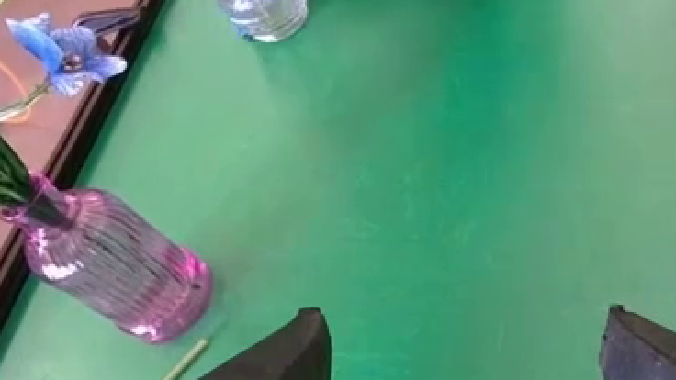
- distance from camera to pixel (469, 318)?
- 31.9 cm.
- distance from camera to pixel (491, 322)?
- 31.2 cm.
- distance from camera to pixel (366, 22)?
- 50.8 cm.
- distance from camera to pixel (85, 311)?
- 44.6 cm.
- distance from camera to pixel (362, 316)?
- 34.8 cm.
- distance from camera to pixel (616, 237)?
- 30.9 cm.
